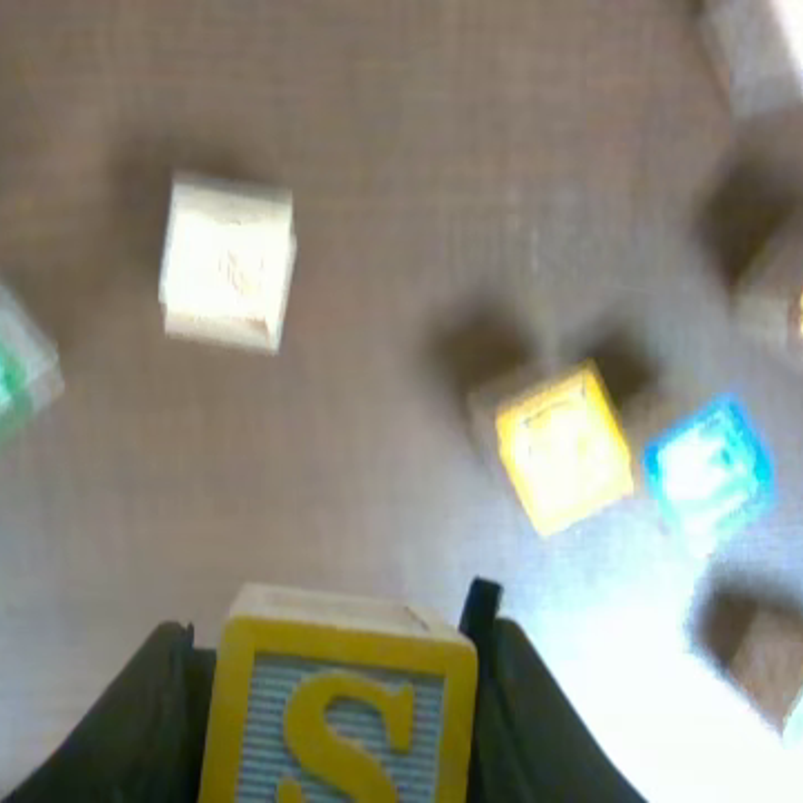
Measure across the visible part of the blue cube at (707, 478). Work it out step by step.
Real size ~ 3.2 cm
Edges: (664, 507), (760, 443)
Size in pixels = sqrt((760 - 664)**2 + (507 - 443)**2) = 115 px
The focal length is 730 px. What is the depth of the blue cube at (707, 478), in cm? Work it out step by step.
Depth = focal length * real size / size in pixels = 730 * 3.2 / 115 = 20.3 cm
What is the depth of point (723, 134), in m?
0.211
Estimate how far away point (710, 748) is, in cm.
26.0
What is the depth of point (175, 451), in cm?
22.8
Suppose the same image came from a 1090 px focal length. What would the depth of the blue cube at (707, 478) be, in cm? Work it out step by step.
Depth = focal length * real size / size in pixels = 1090 * 3.2 / 115 = 30.3 cm
